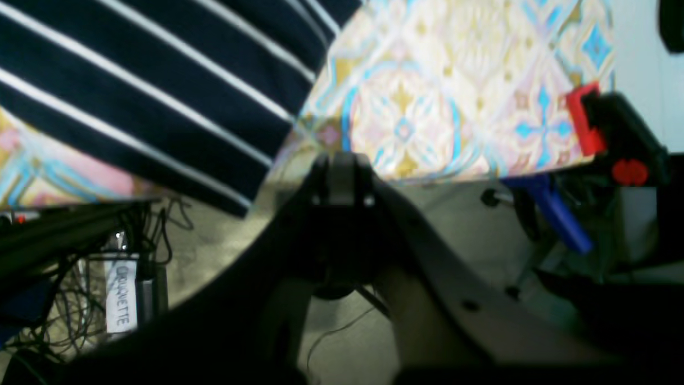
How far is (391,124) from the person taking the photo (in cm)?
19.5

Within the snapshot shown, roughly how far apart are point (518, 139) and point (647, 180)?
100mm

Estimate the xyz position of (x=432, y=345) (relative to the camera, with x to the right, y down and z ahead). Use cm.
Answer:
(1.8, 3.1, 6.1)

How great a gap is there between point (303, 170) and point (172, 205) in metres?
0.78

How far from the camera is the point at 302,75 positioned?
0.16 m

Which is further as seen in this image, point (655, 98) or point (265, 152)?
point (655, 98)

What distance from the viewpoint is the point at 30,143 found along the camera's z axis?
13.6 cm

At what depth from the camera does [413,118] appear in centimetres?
20.0

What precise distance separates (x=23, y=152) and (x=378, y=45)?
18.6 centimetres

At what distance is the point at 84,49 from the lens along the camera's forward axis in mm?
136

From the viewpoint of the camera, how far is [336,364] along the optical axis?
0.98 meters

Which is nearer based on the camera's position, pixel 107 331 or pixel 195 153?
pixel 195 153

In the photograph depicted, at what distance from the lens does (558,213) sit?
0.31 m

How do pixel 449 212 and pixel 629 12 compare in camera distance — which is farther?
pixel 449 212

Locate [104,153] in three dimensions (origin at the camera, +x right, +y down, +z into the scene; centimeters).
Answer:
(-10.9, -1.8, 14.3)

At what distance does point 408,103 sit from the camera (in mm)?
198

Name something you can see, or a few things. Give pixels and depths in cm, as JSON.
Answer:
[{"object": "sleeve", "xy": [127, 73], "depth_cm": 14.3}]

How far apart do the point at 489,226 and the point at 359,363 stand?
69.0cm
